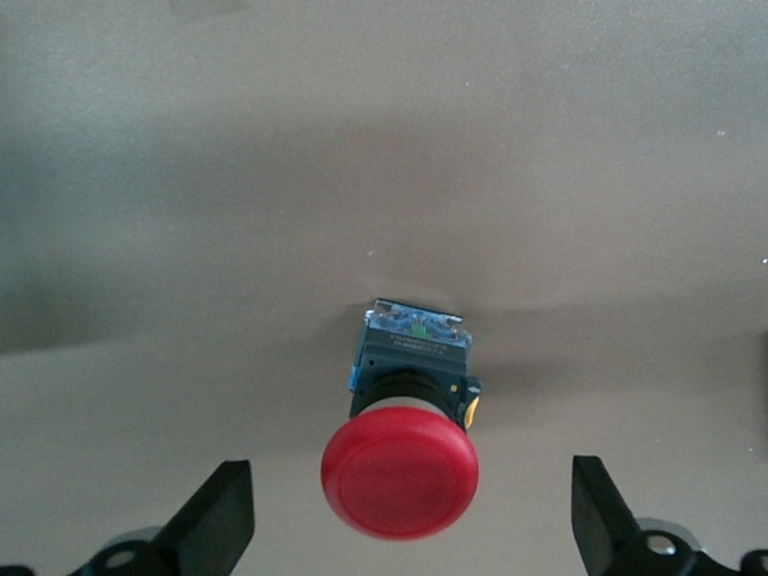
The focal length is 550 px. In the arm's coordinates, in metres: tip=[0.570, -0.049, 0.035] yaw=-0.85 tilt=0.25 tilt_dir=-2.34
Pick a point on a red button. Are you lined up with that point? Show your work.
Red button: pixel (399, 469)
Spot straight below the gripper: (415, 471)
Offset right in the image ≈ -0.002 m
Offset up in the image ≈ 0.024 m
Image right, in the arm's axes = (cos(yaw), sin(yaw)) = (cos(-0.85), sin(-0.85)) = (0.660, -0.751)
Image up, in the arm's axes = (-sin(yaw), cos(yaw)) = (0.751, 0.660)
Move = offset right × image right + offset up × image up = -0.002 × (0.660, -0.751) + 0.024 × (0.751, 0.660) = (0.017, 0.017) m
New position = tip + move = (0.570, -0.049) + (0.017, 0.017) = (0.587, -0.032) m
Length of the move = √(0.017² + 0.017²) = 0.024 m
Lined up (within 0.02 m)? 0.024 ≥ 0.02, so no
